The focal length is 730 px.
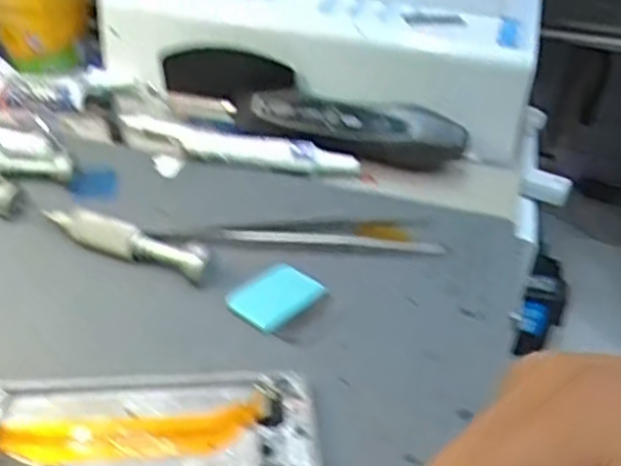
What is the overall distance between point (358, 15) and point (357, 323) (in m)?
0.244

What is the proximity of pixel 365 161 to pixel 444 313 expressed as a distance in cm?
13.8

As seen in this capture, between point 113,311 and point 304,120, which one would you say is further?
point 304,120

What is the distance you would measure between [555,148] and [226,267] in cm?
146.0

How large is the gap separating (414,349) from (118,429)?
12.6 centimetres

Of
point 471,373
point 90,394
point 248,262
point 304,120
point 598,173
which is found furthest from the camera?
point 598,173

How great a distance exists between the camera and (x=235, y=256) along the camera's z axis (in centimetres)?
34.8

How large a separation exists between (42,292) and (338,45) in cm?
24.3

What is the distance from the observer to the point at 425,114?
43.4 cm

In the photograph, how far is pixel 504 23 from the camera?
50.1cm

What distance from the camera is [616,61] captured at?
1508 mm

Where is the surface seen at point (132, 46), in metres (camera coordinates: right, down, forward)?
(-0.121, -0.127, 0.497)

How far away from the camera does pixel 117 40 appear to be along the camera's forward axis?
0.500 meters

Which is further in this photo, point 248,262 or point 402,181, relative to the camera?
point 402,181

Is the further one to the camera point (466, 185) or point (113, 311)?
point (466, 185)

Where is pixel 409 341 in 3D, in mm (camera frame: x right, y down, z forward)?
(43, 47, 315)

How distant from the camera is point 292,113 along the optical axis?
1.444 feet

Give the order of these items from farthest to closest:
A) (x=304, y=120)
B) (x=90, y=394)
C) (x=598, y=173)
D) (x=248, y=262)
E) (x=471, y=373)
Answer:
(x=598, y=173) → (x=304, y=120) → (x=248, y=262) → (x=471, y=373) → (x=90, y=394)

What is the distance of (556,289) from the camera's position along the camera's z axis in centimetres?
143.8

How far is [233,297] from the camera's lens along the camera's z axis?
1.060 ft

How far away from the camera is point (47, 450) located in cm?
24.9

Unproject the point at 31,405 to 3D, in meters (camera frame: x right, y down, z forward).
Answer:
(-0.100, 0.062, 0.263)

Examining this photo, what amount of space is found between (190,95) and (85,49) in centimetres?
11.1
